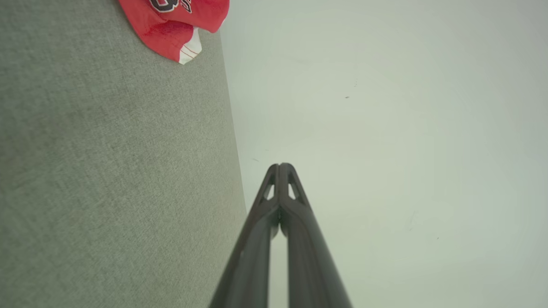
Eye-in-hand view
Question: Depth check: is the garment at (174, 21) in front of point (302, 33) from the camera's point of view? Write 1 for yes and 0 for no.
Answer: 1

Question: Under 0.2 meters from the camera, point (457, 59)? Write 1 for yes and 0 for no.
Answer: 0

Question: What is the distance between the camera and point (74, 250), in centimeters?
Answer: About 12.2 centimeters.

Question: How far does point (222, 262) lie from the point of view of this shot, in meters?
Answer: Around 0.336 meters.

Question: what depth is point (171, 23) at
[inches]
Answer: I'd estimate 7.5 inches.

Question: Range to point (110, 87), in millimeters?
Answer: Close to 146 millimeters.

